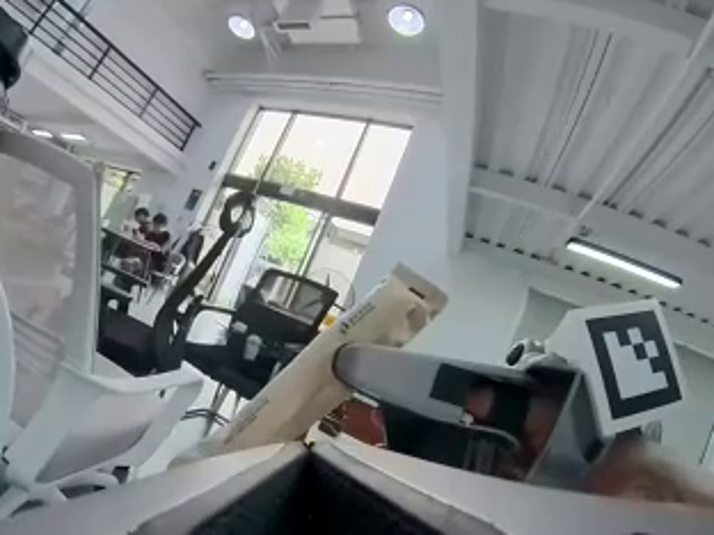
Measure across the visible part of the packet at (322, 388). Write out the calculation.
True size ≈ 3.9 cm
Opposite edges: (294, 357), (339, 406)
Size in pixels = √((339 − 294)² + (406 − 357)²) = 67 px
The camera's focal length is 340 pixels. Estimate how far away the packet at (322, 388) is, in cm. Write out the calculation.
Depth = focal length × true size / size in pixels = 340 × 3.9 / 67 = 19.8 cm
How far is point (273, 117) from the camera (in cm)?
577.7
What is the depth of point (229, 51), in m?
5.713
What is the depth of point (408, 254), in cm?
444.3
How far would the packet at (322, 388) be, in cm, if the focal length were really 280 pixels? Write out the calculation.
Depth = focal length × true size / size in pixels = 280 × 3.9 / 67 = 16.3 cm
